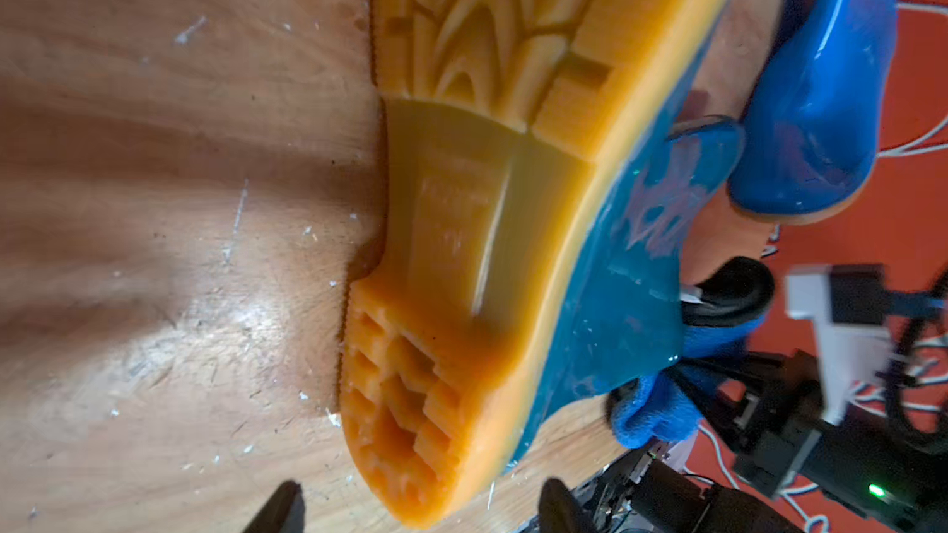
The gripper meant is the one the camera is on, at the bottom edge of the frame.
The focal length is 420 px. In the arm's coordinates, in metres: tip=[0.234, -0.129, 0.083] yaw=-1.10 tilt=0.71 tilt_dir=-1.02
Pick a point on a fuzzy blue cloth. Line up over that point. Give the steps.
Fuzzy blue cloth: at (660, 414)
Going straight down, the gripper lands at: (285, 358)
Error right in the image ≈ 0.295 m
Error up in the image ≈ -0.173 m
Image right, in the arm's axes = (cos(yaw), sin(yaw)) = (cos(-1.10), sin(-1.10)) = (0.454, -0.891)
Image up, in the arm's axes = (-sin(yaw), cos(yaw)) = (0.891, 0.454)
Move = error right × image right + error up × image up = 0.295 × (0.454, -0.891) + (-0.173) × (0.891, 0.454) = (-0.020, -0.341) m
Target = tip + move = (0.234, -0.129) + (-0.020, -0.341) = (0.214, -0.470) m
Distance to move = √((-0.020)² + (-0.341)²) = 0.342 m
Lined up before the move (within 0.02 m)? 0.342 ≥ 0.02, so no
